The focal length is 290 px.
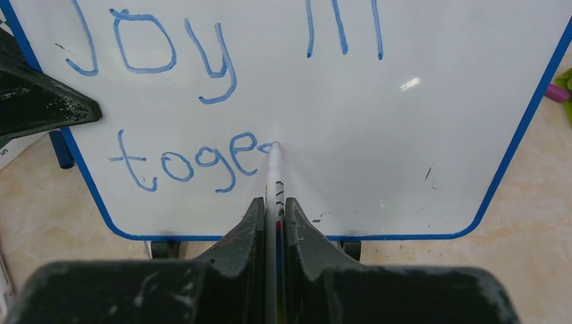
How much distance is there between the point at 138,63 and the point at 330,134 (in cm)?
12.1

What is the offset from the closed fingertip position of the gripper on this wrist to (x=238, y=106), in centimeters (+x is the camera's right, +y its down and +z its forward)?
(-2.5, -5.5, 3.0)

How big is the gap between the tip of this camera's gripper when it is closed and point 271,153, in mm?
48

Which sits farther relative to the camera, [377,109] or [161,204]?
[161,204]

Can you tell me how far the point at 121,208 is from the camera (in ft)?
0.739

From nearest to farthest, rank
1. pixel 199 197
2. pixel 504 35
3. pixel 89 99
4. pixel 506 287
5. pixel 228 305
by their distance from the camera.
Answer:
pixel 228 305
pixel 504 35
pixel 89 99
pixel 199 197
pixel 506 287

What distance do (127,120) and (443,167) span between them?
0.211m

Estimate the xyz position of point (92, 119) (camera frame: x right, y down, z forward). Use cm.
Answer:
(-12.0, -2.7, 17.8)

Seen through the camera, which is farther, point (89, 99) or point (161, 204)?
point (161, 204)

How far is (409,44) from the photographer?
157mm

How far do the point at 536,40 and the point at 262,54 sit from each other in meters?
0.148

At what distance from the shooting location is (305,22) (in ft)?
0.500

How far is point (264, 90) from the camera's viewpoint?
173 millimetres

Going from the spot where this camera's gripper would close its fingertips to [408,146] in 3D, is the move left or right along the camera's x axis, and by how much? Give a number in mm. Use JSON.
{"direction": "right", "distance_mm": 84}

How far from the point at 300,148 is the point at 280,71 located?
0.052m

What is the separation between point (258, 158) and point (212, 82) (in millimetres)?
57

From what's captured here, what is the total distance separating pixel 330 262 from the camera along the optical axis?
72 millimetres

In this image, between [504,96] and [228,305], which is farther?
[504,96]

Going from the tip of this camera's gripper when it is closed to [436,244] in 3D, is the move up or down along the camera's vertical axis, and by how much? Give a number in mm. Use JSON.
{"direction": "down", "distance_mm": 51}

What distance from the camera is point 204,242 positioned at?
0.853 feet

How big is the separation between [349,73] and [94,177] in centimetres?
19.1

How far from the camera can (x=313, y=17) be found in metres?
0.151

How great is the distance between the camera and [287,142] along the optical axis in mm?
191

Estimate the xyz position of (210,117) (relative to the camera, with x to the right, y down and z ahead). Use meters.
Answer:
(-0.048, -0.029, 0.183)

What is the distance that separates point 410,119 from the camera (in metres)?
0.181

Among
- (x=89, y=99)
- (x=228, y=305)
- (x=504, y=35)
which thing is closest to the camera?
(x=228, y=305)

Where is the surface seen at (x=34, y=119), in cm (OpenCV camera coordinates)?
(-15.1, -2.7, 17.3)
